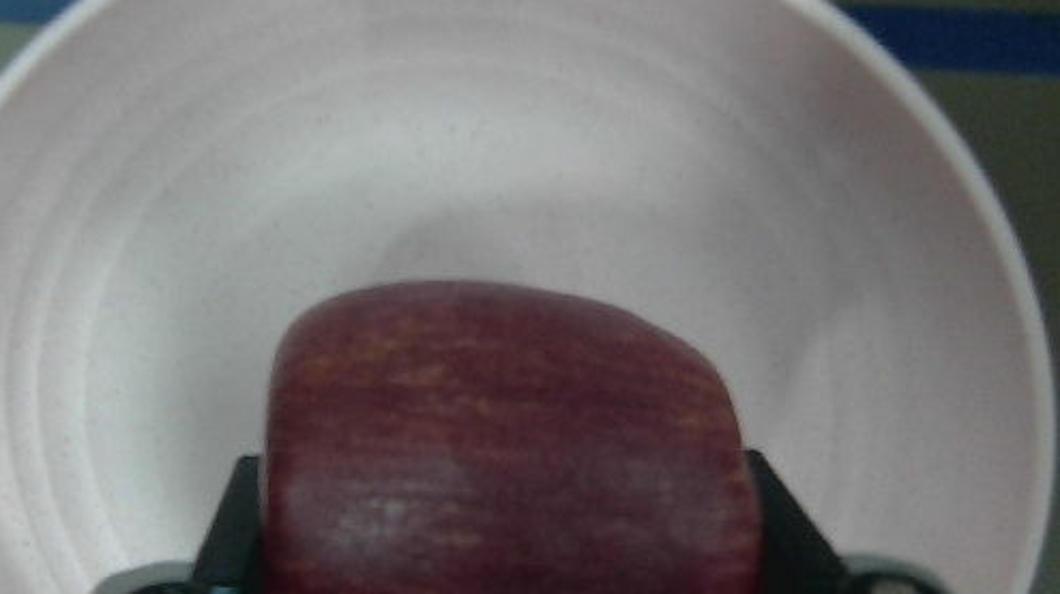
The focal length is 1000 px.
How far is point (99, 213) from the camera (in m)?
0.177
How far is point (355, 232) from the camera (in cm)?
18.2
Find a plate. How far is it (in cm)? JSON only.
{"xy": [361, 84], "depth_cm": 17.1}
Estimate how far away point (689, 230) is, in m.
0.176
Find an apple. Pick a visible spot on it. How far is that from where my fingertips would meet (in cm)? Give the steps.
Where the fingertips would meet: pixel (497, 508), depth ≈ 15.9 cm
Apple: pixel (509, 509), depth ≈ 11.3 cm
Forward = object depth - fingertip depth = 11.3 - 15.9 = -4.6 cm
Right of the fingertips ≈ -0.2 cm
Down from the fingertips ≈ -1.1 cm
Straight-line distance = √(forward² + right² + down²) = √((-4.6)² + (-0.2)² + (-1.1)²) = 4.7 cm
